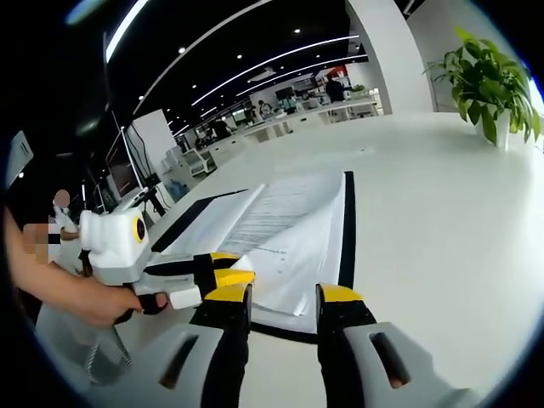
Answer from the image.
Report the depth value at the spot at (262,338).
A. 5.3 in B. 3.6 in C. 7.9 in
A.
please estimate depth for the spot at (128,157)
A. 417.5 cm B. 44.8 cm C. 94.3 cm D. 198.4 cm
B.
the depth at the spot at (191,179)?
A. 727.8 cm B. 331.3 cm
B.
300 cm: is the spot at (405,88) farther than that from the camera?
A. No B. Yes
A.
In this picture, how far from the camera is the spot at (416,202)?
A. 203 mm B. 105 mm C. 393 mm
A.
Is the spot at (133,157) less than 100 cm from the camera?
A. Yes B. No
A.
